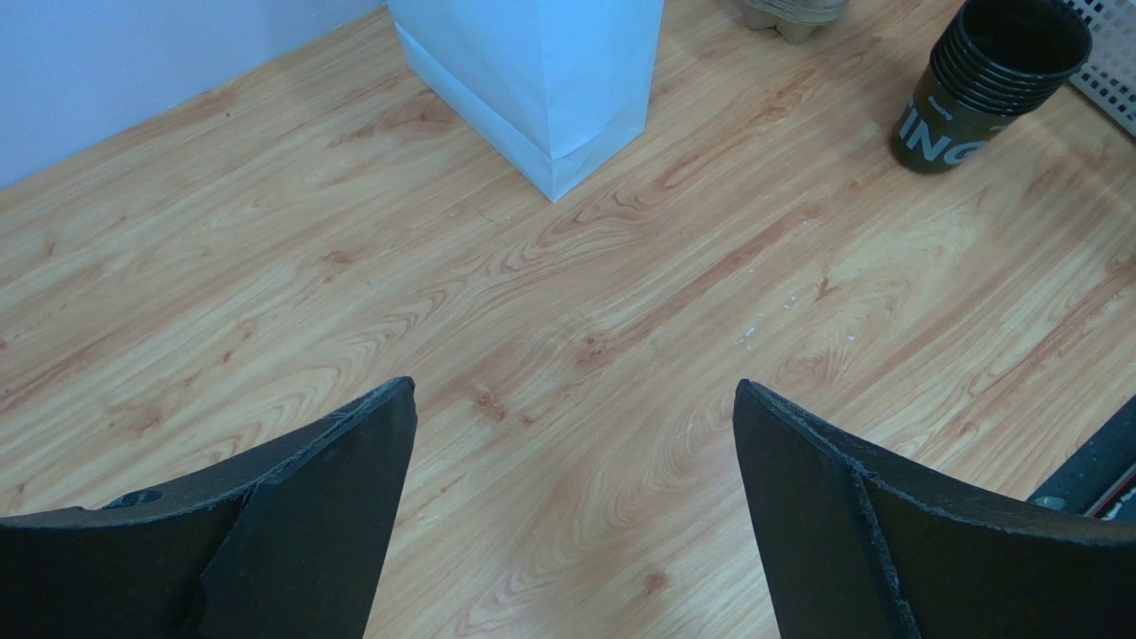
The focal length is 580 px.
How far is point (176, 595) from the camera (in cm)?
6.1
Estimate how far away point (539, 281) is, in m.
0.471
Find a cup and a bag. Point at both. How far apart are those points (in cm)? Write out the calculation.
Cup: pixel (1012, 50), depth ≈ 44.2 cm
Bag: pixel (538, 65), depth ≈ 36.3 cm
Offset in the image plane ≈ 36.5 cm
Depth offset = 44.2 − 36.3 = 7.9 cm
Distance = √(offset in the image plane² + depth offset²) = √(36.5² + 7.9²) = 37.3 cm
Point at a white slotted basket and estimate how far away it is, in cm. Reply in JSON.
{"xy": [1106, 76], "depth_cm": 51.0}
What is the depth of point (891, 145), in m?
0.515
